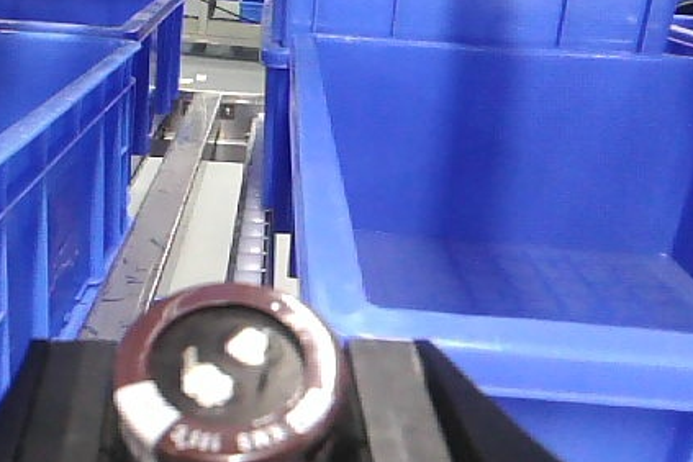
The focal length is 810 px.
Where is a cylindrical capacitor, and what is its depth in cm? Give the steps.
Position in the image: (226, 367)
Opposite edges: (126, 440), (330, 440)
Span in pixels = 330 - 126 = 204 px
Physical span ≈ 2.3 cm
Distance from the camera = focal length × physical span / span in pixels = 810 × 2.3 / 204 = 9.1 cm
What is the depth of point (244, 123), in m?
1.126
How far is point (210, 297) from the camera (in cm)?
10.8
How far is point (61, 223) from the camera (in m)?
0.463
